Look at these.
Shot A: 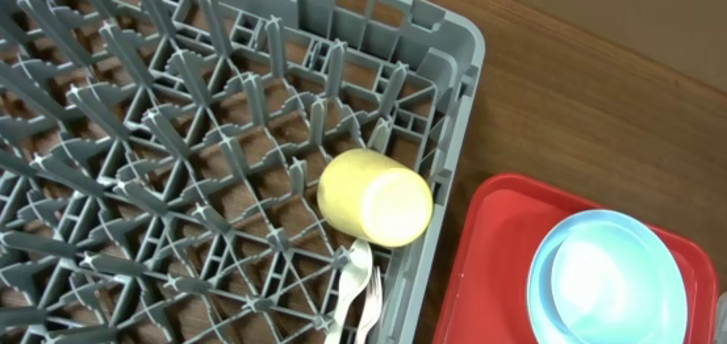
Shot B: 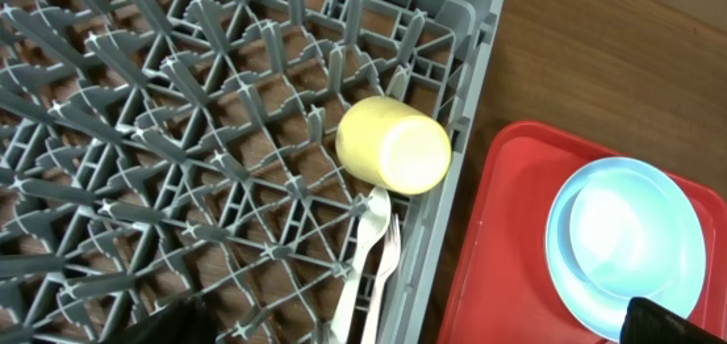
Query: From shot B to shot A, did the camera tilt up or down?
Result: up
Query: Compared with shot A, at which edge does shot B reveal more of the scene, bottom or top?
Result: bottom
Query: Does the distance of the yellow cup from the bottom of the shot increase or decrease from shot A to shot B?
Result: increase
